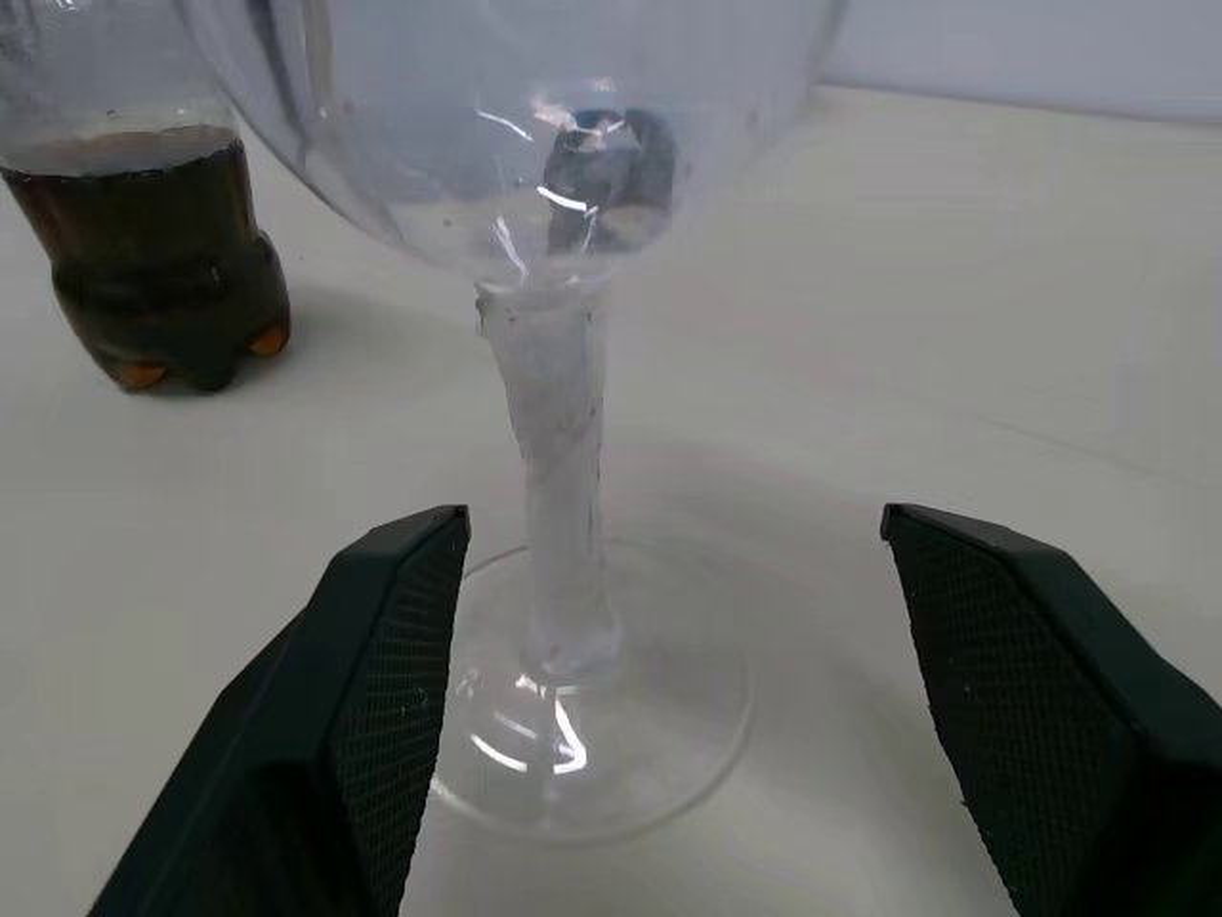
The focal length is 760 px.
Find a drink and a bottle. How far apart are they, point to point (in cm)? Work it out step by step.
Drink: at (167, 276), depth ≈ 20.2 cm
Bottle: at (125, 170), depth ≈ 18.4 cm
Gap across the image ≈ 2.1 cm
Depth gap = 20.2 - 18.4 = 1.8 cm
Distance = √(gap across the image² + depth gap²) = √(2.1² + 1.8²) = 2.8 cm
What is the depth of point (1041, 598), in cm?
7.1
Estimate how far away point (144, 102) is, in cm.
18.7
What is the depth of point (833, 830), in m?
0.114
